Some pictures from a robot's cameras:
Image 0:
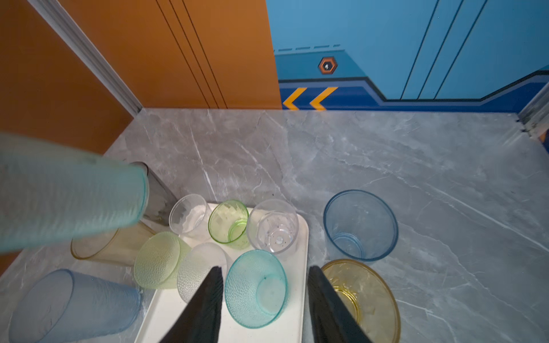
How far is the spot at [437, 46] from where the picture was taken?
15.7 inches

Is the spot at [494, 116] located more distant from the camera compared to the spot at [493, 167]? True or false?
true

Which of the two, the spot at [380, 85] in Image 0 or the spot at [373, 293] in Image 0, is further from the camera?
the spot at [380, 85] in Image 0

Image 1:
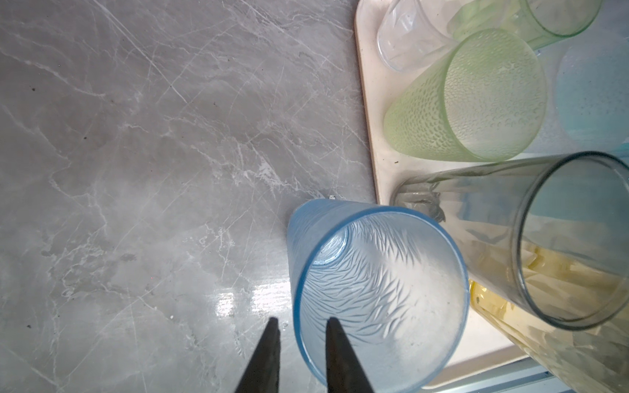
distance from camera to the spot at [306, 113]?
9.4 inches

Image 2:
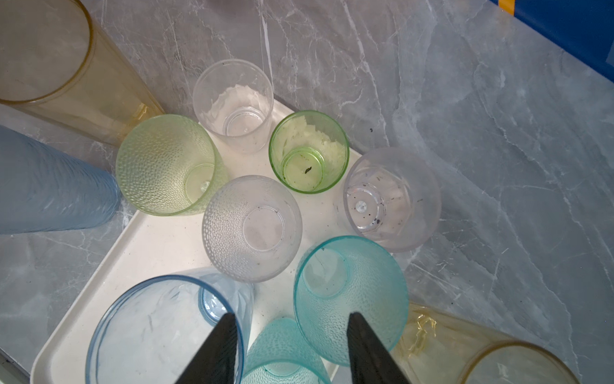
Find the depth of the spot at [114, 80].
6.7 inches

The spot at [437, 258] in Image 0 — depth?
12.3 inches

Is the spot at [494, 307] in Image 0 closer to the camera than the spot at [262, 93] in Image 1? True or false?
false

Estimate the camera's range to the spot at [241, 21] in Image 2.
12.4 inches

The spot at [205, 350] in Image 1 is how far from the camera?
9.3 inches

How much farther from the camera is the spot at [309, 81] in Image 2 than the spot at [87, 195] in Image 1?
4.1 inches

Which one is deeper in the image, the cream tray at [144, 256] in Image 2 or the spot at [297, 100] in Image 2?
the spot at [297, 100] in Image 2

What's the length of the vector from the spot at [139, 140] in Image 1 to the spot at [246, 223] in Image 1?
4.6 inches

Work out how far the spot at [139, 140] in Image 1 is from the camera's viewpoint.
8.3 inches

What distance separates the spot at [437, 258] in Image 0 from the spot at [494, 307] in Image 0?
2.9 inches

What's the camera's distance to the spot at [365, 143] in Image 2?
12.0 inches

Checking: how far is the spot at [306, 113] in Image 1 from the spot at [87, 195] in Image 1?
8.1 inches

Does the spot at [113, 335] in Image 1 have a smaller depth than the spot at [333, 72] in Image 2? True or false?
true

